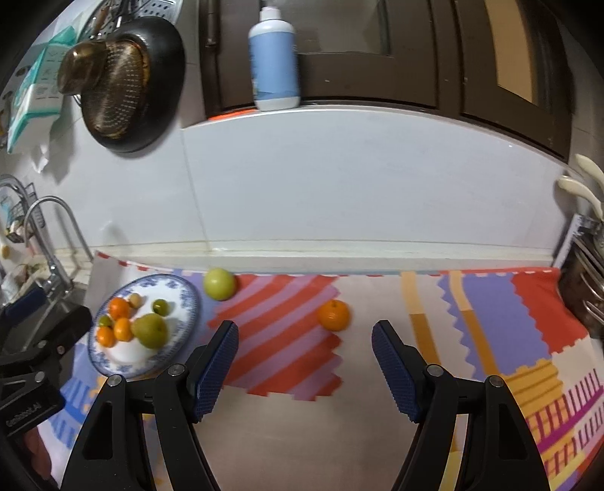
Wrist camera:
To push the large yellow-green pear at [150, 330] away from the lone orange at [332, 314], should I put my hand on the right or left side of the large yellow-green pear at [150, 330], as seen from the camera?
Right.
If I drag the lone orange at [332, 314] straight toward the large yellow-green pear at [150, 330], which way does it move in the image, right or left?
Left.
